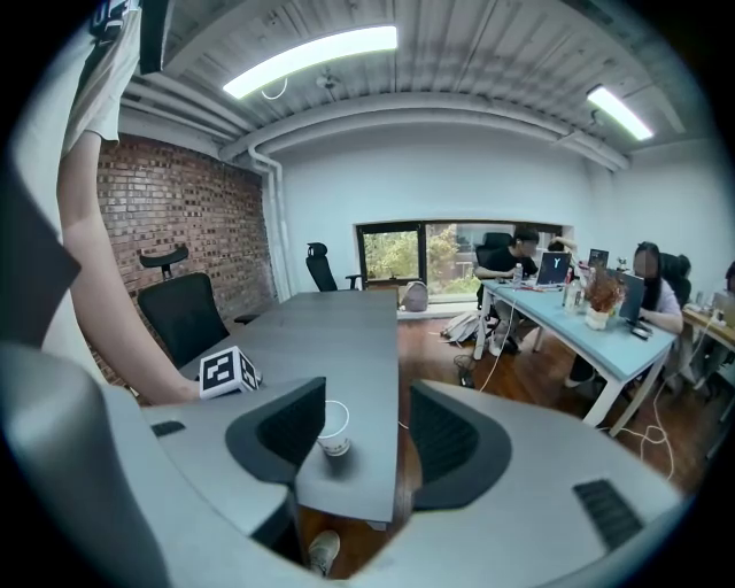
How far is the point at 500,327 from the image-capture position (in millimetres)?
1296

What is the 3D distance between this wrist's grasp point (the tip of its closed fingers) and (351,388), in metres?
0.366

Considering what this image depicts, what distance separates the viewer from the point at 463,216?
1957 millimetres

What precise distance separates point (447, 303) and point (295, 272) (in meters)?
2.267

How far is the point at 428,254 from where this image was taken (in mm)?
2290

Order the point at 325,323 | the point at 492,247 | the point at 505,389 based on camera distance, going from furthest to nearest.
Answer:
the point at 492,247 > the point at 505,389 > the point at 325,323

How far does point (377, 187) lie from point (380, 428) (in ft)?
7.531

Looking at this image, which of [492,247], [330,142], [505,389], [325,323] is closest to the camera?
[325,323]

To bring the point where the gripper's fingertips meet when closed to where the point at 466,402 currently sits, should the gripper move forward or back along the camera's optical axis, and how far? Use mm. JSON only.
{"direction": "back", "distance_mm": 35}

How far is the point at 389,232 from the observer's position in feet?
7.403

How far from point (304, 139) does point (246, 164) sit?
35.17 inches

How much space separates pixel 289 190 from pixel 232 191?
749 millimetres

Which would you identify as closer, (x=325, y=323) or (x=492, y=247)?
(x=325, y=323)

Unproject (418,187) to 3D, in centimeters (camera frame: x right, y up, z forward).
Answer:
(61.9, 130.4, 190.2)

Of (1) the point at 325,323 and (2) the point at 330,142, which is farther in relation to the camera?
(2) the point at 330,142

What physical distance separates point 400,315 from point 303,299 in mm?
1458

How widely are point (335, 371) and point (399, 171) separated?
2260 mm

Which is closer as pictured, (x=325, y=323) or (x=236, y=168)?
(x=325, y=323)

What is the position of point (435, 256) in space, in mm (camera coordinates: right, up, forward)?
(936, 513, 2290)

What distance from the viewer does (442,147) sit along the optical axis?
1.691 metres

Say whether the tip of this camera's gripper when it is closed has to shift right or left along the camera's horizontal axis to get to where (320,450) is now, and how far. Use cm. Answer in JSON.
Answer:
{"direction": "left", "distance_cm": 8.1}

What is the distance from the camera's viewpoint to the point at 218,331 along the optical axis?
0.970 metres

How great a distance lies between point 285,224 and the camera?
201.7cm

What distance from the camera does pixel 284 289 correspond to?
2267 mm

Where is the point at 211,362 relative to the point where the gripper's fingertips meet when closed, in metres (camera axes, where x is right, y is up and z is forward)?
(-0.214, -0.044, 0.081)

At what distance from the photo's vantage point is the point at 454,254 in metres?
2.249

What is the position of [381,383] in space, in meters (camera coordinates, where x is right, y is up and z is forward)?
(0.036, -0.236, 0.428)
